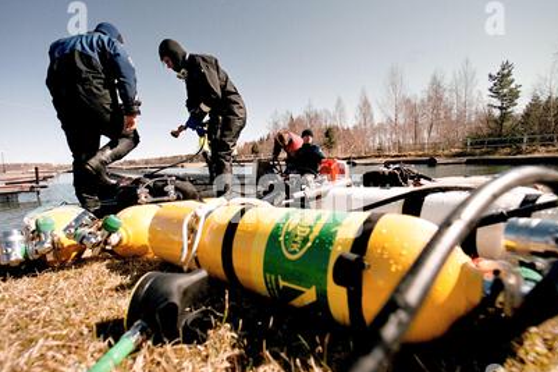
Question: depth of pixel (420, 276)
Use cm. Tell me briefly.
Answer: Pixel (420, 276) is at a depth of 111.8 centimetres.

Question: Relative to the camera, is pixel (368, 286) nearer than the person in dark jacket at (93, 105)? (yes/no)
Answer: yes

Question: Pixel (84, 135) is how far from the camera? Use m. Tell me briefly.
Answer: The camera is separated from pixel (84, 135) by 3.473 metres.

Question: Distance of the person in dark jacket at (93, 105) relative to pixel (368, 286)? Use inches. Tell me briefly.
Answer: distance from pixel (368, 286) to the person in dark jacket at (93, 105) is roughly 120.0 inches

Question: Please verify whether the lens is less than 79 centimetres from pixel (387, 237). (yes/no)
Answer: no

